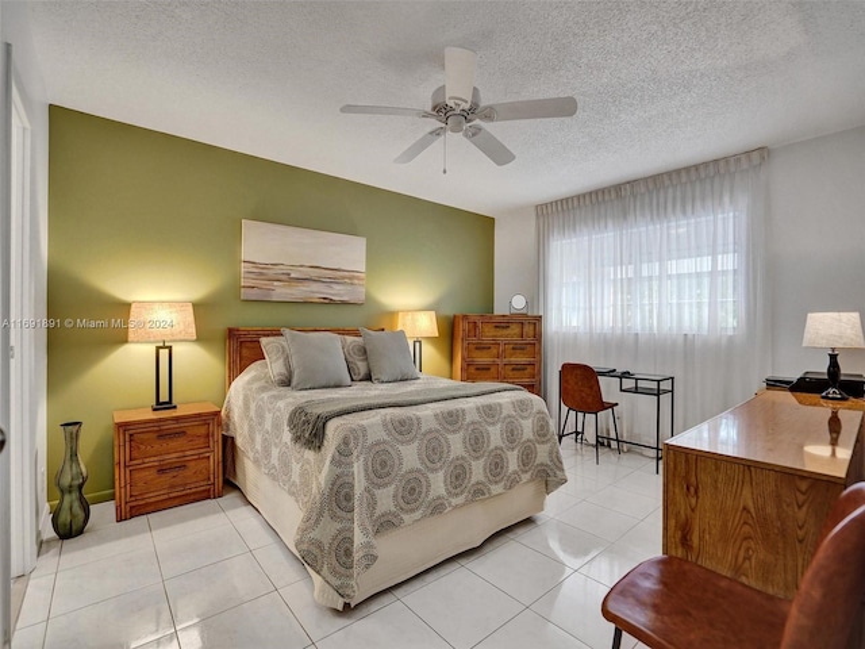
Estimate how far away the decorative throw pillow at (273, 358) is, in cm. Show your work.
Opposite edges: (271, 336), (281, 386)
Actual span ≈ 37.7 cm
Apparent span = √((281 - 271)² + (386 - 336)²) = 51 px
Focal length ≈ 420 px
Distance = focal length × actual span / apparent span = 420 × 37.7 / 51 = 310.5 cm
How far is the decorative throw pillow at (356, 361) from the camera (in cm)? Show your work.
Opposite edges: (350, 336), (362, 381)
Actual span ≈ 38.5 cm
Apparent span = √((362 - 350)² + (381 - 336)²) = 47 px
Distance = focal length × actual span / apparent span = 420 × 38.5 / 47 = 344.0 cm
